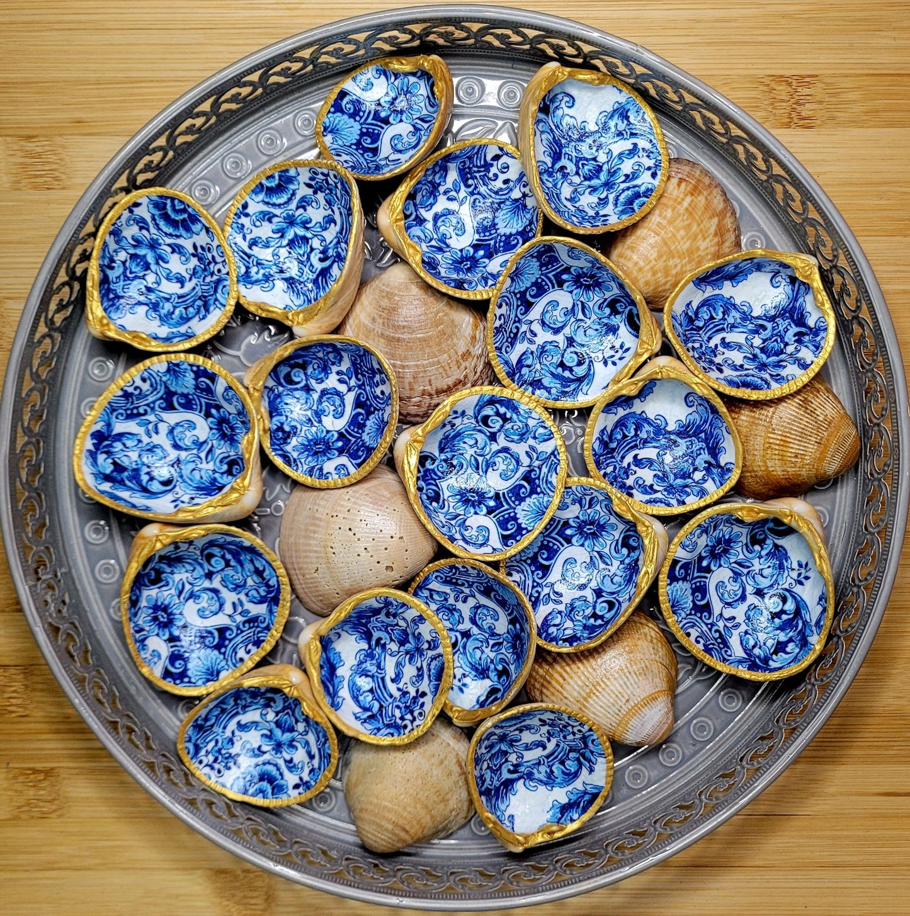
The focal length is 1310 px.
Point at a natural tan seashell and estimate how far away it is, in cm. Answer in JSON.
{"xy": [420, 338], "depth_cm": 44.0}
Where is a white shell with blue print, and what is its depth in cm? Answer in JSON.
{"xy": [748, 592], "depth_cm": 44.8}
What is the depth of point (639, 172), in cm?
44.6
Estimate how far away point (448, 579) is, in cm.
44.1
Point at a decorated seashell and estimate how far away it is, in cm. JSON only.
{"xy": [172, 443], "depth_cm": 43.8}
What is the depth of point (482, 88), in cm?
44.9
